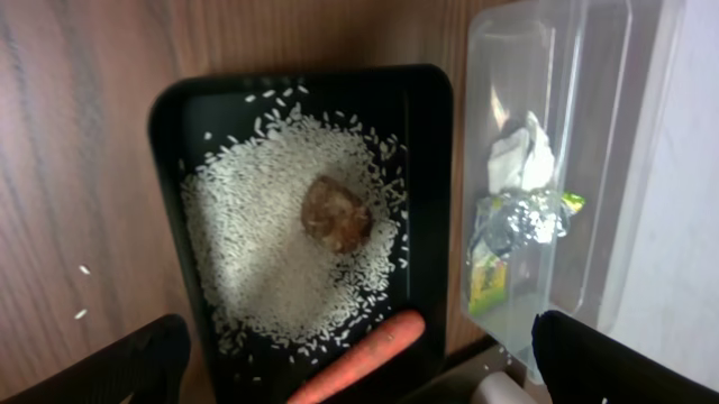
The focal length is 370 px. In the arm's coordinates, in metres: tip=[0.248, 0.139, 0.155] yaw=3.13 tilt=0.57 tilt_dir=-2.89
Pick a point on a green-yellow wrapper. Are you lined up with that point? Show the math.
Green-yellow wrapper: at (484, 279)
Where the gripper would land: (222, 188)
Error right in the picture ≈ 0.236 m
Error up in the picture ≈ -0.123 m
Picture right, in the arm's axes = (cos(yaw), sin(yaw)) = (cos(3.13), sin(3.13)) = (-1.000, 0.012)
Picture up, in the arm's axes = (-sin(yaw), cos(yaw)) = (-0.012, -1.000)
Move = error right · picture right + error up · picture up = 0.236 · (-1.000, 0.012) + (-0.123) · (-0.012, -1.000) = (-0.235, 0.126) m
Target = tip + move = (0.248, 0.139) + (-0.235, 0.126) = (0.013, 0.265) m
Length of the move = √((-0.235)² + 0.126²) = 0.267 m
Lined up (within 0.02 m)? 0.267 ≥ 0.02, so no
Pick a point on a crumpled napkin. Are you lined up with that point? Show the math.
Crumpled napkin: at (519, 156)
Where the gripper would land: (222, 188)
Error right in the picture ≈ 0.260 m
Error up in the picture ≈ 0.001 m
Picture right, in the arm's axes = (cos(yaw), sin(yaw)) = (cos(3.13), sin(3.13)) = (-1.000, 0.012)
Picture up, in the arm's axes = (-sin(yaw), cos(yaw)) = (-0.012, -1.000)
Move = error right · picture right + error up · picture up = 0.260 · (-1.000, 0.012) + 0.001 · (-0.012, -1.000) = (-0.260, 0.002) m
Target = tip + move = (0.248, 0.139) + (-0.260, 0.002) = (-0.012, 0.141) m
Length of the move = √((-0.260)² + 0.002²) = 0.260 m
Lined up (within 0.02 m)? 0.260 ≥ 0.02, so no
